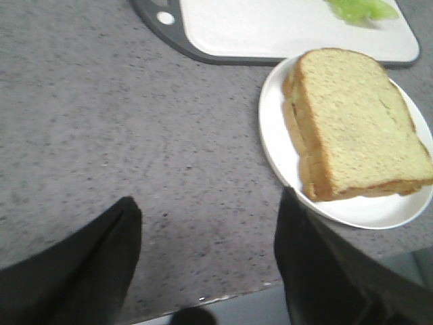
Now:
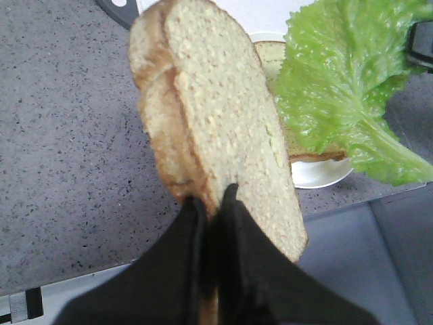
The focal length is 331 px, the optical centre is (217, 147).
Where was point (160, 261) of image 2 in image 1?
on the gripper
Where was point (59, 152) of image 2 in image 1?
[90, 178]
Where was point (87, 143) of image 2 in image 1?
[121, 169]
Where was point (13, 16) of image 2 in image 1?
[55, 31]
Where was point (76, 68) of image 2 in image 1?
[116, 87]
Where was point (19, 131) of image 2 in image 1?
[49, 154]
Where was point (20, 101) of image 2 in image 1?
[53, 120]
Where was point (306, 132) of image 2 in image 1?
moved
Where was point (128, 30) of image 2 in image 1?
[175, 51]
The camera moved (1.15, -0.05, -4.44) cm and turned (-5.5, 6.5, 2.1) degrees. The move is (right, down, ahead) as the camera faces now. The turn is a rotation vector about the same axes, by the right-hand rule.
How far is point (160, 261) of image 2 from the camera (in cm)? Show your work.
In image 1: it moves with the camera, so can't triangulate
Depth ≈ 7.7 cm
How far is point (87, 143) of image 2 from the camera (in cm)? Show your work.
In image 1: (121, 169)
Lens distortion: small
With the camera's turn undone = (121, 169) rotated by (5.5, -6.5, -2.1) degrees = (79, 142)
Shift in x = 79 − 87 = -8 px, too small to triangulate
Depth ≈ 28.3 cm
